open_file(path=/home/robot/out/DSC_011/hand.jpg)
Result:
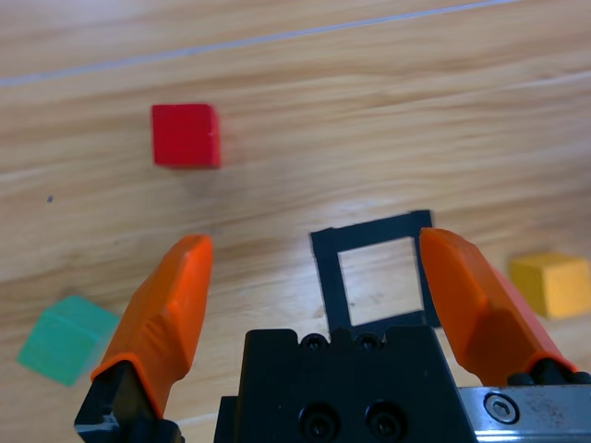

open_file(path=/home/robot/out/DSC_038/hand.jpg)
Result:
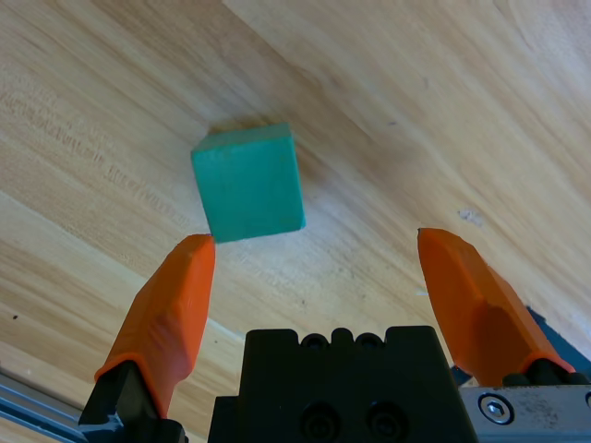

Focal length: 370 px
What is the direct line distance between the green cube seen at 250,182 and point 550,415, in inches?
Roughly 4.5 inches.
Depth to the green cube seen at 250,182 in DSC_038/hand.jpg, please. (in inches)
Roughly 5.8 inches.
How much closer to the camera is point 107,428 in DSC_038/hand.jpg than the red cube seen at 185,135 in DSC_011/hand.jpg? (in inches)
6.2 inches.
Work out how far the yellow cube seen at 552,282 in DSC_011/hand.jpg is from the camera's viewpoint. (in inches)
Roughly 10.5 inches.
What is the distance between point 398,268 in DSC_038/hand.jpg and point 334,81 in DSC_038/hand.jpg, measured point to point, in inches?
Roughly 4.3 inches.
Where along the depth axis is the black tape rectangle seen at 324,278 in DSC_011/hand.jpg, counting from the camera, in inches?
Roughly 11.3 inches.
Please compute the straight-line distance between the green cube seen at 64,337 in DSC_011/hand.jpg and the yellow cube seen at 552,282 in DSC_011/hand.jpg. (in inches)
Roughly 13.6 inches.
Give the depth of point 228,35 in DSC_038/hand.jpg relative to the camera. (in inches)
Roughly 6.3 inches.
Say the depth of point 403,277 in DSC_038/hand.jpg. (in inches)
Roughly 8.5 inches.
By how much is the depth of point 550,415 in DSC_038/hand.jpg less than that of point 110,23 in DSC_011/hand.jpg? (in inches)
7.4 inches.
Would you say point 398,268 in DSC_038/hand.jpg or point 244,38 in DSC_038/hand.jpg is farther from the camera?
Point 398,268 in DSC_038/hand.jpg.
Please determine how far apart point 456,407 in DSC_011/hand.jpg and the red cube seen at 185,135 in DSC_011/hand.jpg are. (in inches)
Roughly 8.3 inches.
